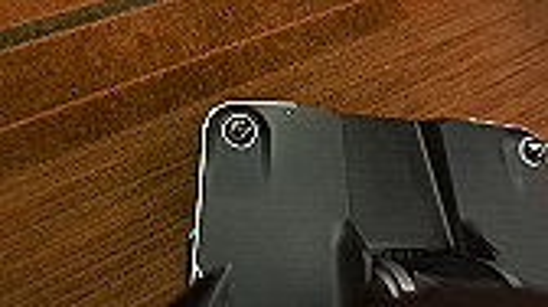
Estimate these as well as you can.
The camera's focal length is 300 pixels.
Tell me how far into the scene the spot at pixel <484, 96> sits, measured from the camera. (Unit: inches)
36.6 inches.
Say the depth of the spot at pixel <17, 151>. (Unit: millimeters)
644 millimeters.
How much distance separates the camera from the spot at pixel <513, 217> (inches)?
19.9 inches.
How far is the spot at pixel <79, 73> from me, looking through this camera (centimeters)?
69.8 centimeters.
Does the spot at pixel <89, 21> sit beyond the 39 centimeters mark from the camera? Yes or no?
Yes.
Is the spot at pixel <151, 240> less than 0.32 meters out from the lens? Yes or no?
No.
